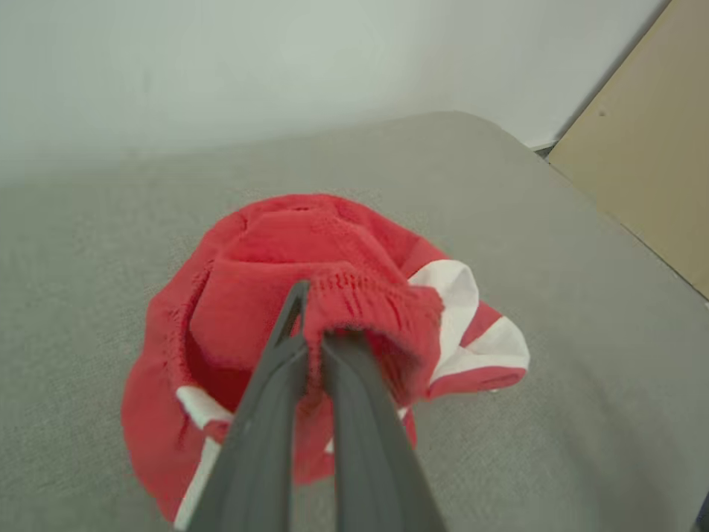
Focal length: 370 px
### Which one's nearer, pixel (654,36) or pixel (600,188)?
pixel (654,36)

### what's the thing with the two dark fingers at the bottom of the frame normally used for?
It's a gripper, used for grasping and picking things up.

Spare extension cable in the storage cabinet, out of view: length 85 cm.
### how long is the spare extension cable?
The spare extension cable is 85 cm long.

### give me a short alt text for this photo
Gripper over crumpled fabric on a grey surface

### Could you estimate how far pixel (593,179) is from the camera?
122.8 cm

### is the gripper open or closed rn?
It looks closed, or nearly so, pinching the cloth between its fingertips.

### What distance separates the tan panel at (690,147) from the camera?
101.2 cm

